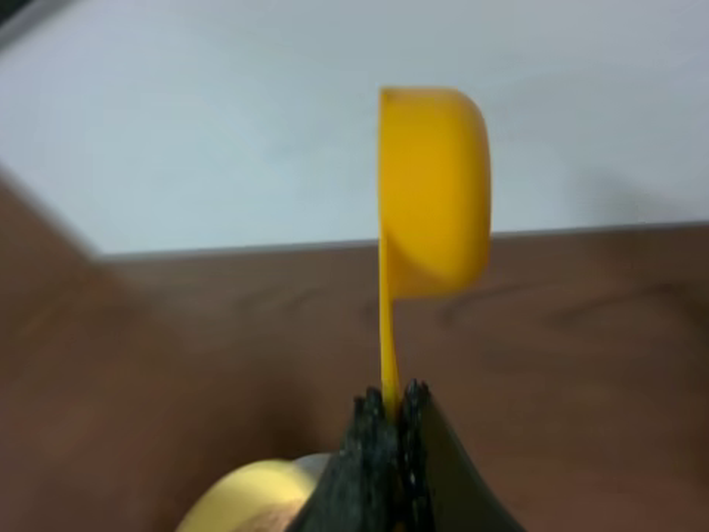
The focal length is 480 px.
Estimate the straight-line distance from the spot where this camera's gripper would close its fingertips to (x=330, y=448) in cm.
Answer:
33.6

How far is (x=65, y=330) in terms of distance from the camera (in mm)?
817

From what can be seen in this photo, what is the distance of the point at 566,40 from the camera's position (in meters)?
0.322

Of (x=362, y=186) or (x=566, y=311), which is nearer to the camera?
(x=566, y=311)

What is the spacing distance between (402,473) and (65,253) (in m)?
1.044

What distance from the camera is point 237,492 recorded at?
12.84 inches

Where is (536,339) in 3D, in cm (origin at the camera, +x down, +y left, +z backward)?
(6.0, -15.0, -38.4)

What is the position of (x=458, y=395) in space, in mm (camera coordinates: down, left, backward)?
(104, -85, -383)

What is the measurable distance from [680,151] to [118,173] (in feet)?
2.203

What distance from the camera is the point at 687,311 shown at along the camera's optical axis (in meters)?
0.339

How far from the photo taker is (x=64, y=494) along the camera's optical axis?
20.86 inches

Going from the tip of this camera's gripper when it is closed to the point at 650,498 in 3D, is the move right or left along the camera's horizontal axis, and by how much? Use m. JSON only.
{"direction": "right", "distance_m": 0.171}

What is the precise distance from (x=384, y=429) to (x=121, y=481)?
0.520 m

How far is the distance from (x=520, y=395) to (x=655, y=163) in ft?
0.687

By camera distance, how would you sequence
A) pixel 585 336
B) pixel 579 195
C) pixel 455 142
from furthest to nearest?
pixel 579 195 > pixel 585 336 > pixel 455 142

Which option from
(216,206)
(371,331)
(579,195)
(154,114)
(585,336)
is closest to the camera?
(585,336)

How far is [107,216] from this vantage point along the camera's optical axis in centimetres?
80.2

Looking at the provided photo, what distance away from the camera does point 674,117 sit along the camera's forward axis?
0.329 metres

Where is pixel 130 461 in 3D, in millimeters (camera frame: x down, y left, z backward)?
(206, 234, -516)

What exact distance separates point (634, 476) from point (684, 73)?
0.265 m

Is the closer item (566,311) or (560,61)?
(560,61)

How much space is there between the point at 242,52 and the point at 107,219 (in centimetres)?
49.2

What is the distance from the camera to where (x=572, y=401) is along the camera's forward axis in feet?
1.101

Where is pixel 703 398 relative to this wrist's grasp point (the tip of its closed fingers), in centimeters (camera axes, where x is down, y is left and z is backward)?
(5.1, -22.1, -20.0)

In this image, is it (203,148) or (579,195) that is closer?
(579,195)

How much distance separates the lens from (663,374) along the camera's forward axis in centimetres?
31.7

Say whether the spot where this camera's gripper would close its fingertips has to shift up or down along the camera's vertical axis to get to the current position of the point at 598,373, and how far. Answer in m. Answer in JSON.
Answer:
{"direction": "down", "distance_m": 0.044}
